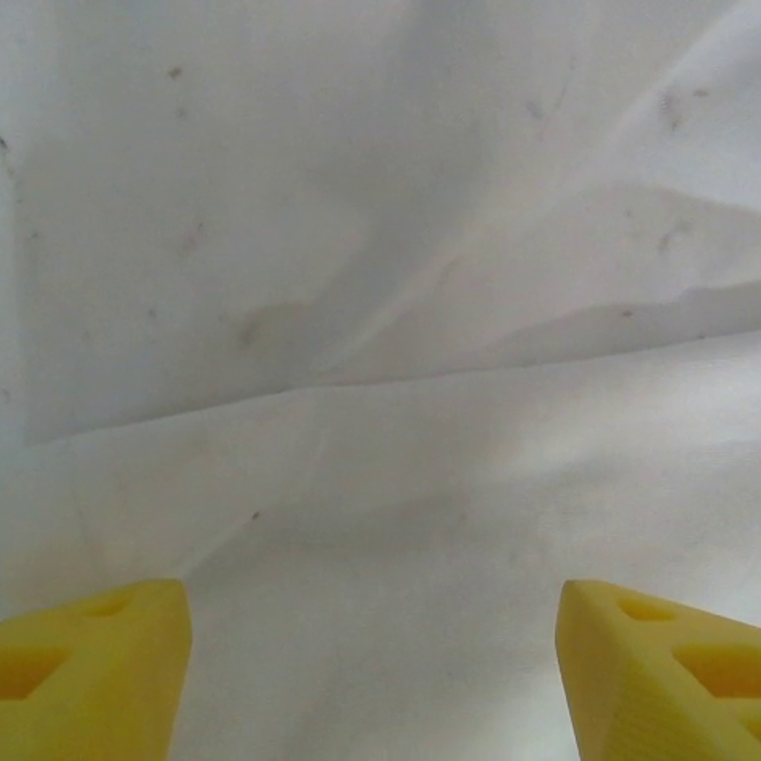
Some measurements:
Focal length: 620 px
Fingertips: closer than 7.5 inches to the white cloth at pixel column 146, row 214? yes
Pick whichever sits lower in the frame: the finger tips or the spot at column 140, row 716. the spot at column 140, row 716
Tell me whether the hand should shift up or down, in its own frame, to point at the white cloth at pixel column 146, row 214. up
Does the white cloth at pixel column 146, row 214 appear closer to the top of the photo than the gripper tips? yes
